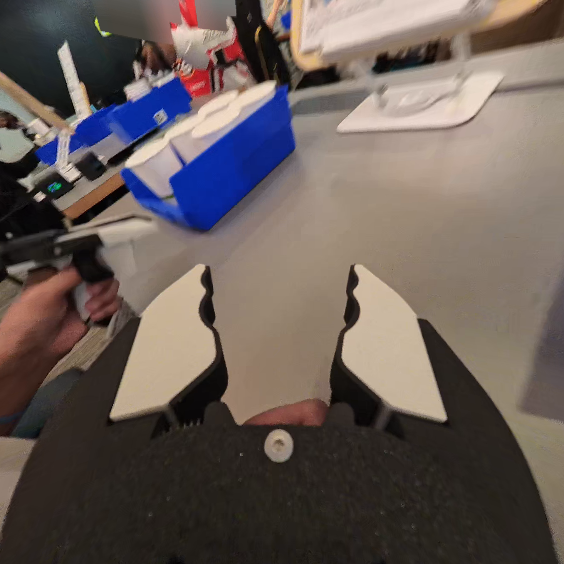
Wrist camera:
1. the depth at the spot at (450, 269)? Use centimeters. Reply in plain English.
In this image, the depth of the spot at (450, 269) is roughly 21.4 cm.
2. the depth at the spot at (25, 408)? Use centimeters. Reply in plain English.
In this image, the depth of the spot at (25, 408) is roughly 27.5 cm.
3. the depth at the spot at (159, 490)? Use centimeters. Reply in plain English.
In this image, the depth of the spot at (159, 490) is roughly 4.3 cm.
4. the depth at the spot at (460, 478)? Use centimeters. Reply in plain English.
In this image, the depth of the spot at (460, 478) is roughly 4.8 cm.
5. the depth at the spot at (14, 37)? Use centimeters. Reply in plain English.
In this image, the depth of the spot at (14, 37) is roughly 242.4 cm.
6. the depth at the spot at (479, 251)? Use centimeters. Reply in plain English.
In this image, the depth of the spot at (479, 251) is roughly 21.5 cm.
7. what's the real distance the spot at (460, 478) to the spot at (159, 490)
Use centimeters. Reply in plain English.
distance from the spot at (460, 478) to the spot at (159, 490) is roughly 5.9 cm
